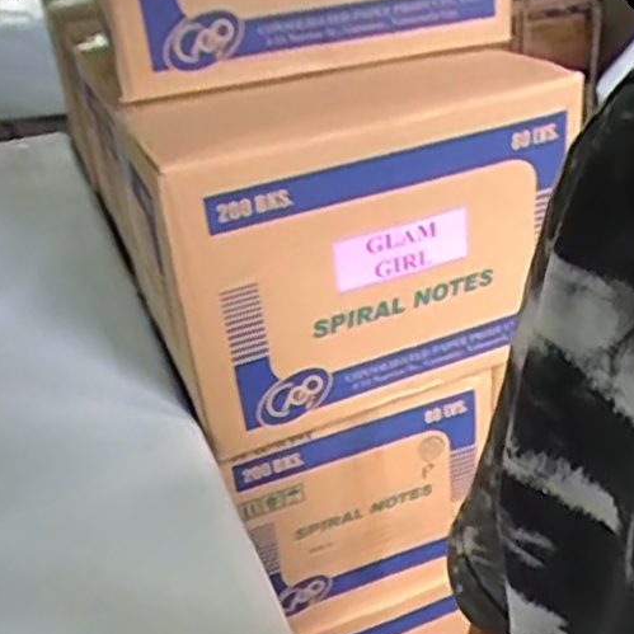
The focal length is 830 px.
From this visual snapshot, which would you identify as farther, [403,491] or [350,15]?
[403,491]

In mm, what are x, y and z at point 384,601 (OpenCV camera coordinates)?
(82, 346, 1008)

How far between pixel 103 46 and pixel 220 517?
65.8cm

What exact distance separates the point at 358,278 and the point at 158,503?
0.879 ft

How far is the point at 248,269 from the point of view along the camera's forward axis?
0.720 m

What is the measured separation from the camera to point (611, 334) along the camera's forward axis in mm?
237

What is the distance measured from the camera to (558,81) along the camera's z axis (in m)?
0.759

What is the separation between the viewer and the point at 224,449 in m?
0.791

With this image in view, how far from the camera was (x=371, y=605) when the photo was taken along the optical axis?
39.52 inches

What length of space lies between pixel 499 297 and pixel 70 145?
99.1 centimetres

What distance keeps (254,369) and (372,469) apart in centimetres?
22.0

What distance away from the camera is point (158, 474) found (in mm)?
759

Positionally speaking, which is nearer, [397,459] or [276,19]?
[276,19]

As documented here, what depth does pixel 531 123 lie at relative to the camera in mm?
764

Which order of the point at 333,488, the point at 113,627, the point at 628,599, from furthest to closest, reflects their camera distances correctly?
the point at 333,488, the point at 113,627, the point at 628,599

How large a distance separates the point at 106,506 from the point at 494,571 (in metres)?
0.479

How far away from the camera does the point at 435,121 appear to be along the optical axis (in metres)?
0.744

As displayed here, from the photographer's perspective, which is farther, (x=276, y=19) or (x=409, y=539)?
(x=409, y=539)

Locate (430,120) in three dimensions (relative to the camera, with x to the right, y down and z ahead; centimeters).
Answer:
(10.1, -17.7, 74.4)

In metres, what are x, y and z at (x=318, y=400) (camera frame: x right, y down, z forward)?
(0.001, 0.082, 0.809)

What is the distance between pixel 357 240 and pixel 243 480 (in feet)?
0.925

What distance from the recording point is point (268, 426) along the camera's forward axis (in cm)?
80.2

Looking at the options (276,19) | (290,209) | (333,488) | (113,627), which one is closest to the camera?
(113,627)
